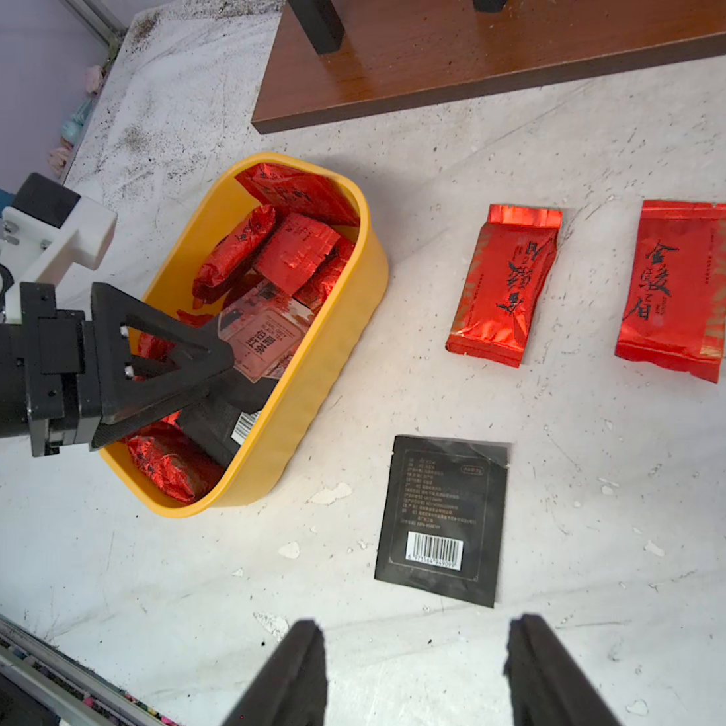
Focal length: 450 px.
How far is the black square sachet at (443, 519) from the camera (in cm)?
29.1
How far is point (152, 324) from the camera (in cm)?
25.0
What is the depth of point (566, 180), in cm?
32.1
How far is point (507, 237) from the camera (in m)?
0.31
